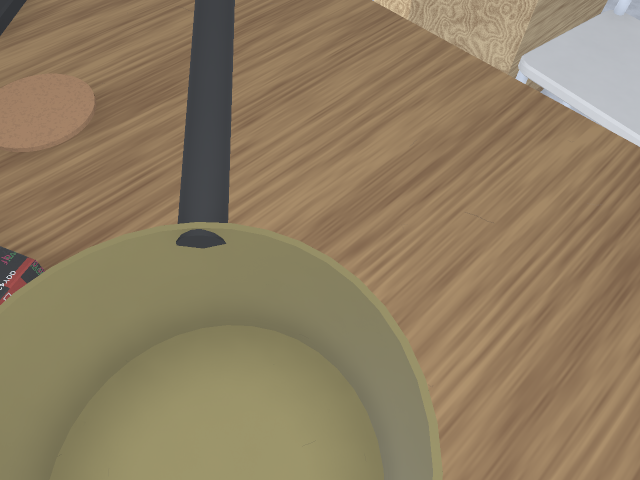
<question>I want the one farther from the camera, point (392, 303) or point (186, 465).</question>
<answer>point (392, 303)</answer>
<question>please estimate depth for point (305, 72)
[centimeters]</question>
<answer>40.9 cm</answer>
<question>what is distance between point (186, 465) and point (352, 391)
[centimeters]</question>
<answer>8.9 cm</answer>
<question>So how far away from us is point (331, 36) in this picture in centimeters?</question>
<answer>44.0 cm</answer>
